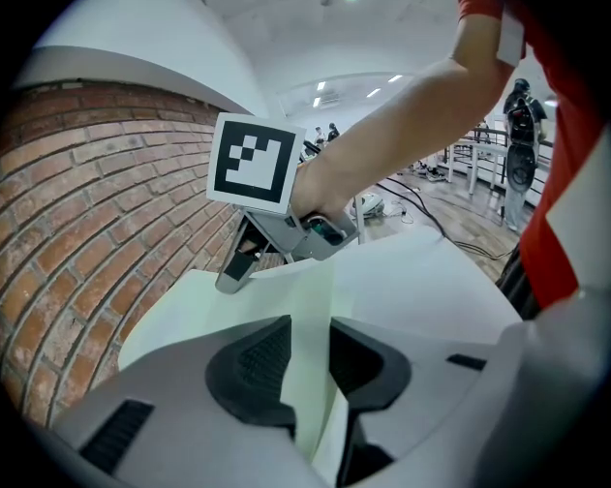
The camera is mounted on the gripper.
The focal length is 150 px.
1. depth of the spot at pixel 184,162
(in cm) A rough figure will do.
Approximately 45 cm
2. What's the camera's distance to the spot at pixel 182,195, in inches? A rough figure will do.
Approximately 17 in
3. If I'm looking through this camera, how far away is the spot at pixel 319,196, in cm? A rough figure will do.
Approximately 14 cm
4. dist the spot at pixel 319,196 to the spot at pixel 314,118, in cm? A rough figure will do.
Approximately 649 cm
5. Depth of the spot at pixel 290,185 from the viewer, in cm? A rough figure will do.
Approximately 10 cm
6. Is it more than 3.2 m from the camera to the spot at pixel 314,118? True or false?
True
